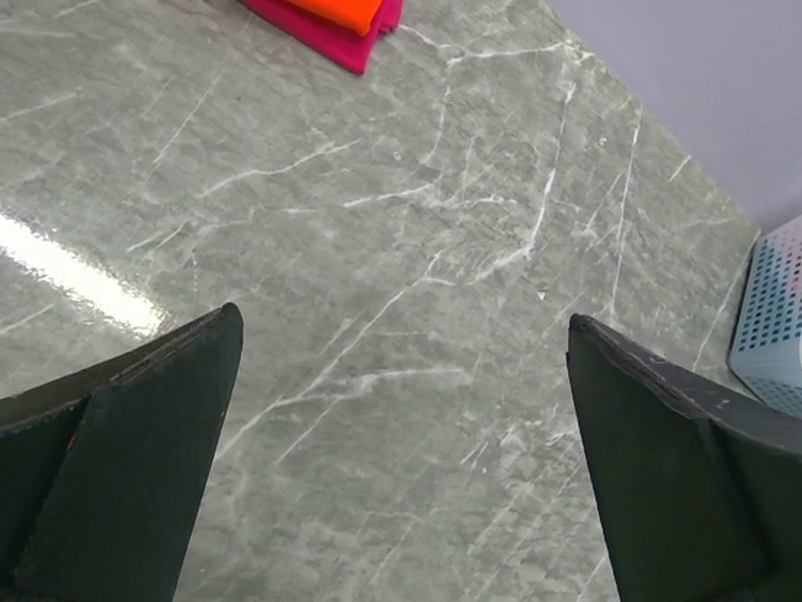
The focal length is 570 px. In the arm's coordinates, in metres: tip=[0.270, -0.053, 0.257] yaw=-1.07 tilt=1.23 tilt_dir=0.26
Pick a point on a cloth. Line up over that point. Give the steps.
Cloth: pixel (334, 41)
Going straight down, the gripper lands at: (198, 375)
Error right in the picture ≈ 0.066 m
Error up in the picture ≈ 0.251 m
Picture right, in the arm's axes = (cos(yaw), sin(yaw)) = (cos(-1.07), sin(-1.07)) = (0.480, -0.877)
Picture up, in the arm's axes = (-sin(yaw), cos(yaw)) = (0.877, 0.480)
Move = error right · picture right + error up · picture up = 0.066 · (0.480, -0.877) + 0.251 · (0.877, 0.480) = (0.252, 0.063) m
Goal = tip + move = (0.270, -0.053) + (0.252, 0.063) = (0.522, 0.010) m
Length of the move = √(0.252² + 0.063²) = 0.260 m
Lined up before the move (within 0.02 m)? 0.260 ≥ 0.02, so no
